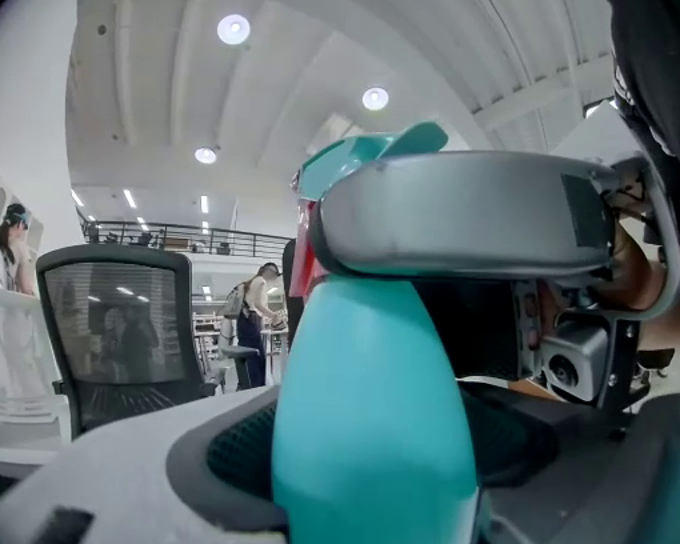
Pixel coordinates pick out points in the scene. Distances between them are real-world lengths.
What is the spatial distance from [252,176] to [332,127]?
2.653 metres

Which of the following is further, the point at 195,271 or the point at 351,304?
the point at 195,271

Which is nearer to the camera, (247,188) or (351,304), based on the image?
(351,304)

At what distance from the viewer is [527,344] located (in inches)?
2.61

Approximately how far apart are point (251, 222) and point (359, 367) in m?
6.290

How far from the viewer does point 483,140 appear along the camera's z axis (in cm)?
153.4

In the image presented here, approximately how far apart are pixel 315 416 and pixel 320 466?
0.062 feet

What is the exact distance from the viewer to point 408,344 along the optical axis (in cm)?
7.2

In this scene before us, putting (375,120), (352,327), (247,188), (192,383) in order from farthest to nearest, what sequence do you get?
(247,188)
(375,120)
(192,383)
(352,327)

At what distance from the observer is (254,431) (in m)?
0.070

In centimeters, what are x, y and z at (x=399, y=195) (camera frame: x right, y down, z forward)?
(1.2, -1.7, 4.0)

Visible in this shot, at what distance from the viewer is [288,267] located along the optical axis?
548 mm

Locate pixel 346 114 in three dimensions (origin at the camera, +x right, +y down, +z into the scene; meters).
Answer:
(0.034, -3.529, 3.925)

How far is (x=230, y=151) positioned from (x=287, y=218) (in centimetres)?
246.0

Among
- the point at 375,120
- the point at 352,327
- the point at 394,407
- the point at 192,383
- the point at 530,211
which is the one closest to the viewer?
the point at 530,211

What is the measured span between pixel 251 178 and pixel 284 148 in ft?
4.203

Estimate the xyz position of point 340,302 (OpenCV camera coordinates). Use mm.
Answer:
(0, 13, 86)

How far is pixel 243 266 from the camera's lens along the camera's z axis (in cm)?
507.3

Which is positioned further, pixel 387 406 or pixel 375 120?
pixel 375 120

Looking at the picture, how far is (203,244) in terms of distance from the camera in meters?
4.853

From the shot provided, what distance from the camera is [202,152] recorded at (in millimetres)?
3904

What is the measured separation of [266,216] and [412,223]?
6.400 meters

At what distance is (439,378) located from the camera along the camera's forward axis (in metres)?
0.066
